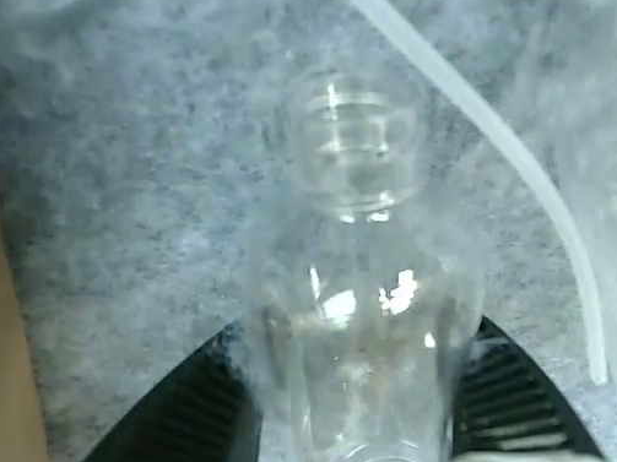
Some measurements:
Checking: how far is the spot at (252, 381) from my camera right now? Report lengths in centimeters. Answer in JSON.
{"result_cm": 11.1}
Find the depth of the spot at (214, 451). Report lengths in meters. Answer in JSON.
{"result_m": 0.089}
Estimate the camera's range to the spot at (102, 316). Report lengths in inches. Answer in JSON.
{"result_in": 4.9}
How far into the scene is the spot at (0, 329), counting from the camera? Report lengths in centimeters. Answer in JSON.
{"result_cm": 10.5}
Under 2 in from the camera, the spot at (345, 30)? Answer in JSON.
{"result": false}
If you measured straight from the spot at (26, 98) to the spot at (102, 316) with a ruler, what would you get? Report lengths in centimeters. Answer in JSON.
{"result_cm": 5.4}
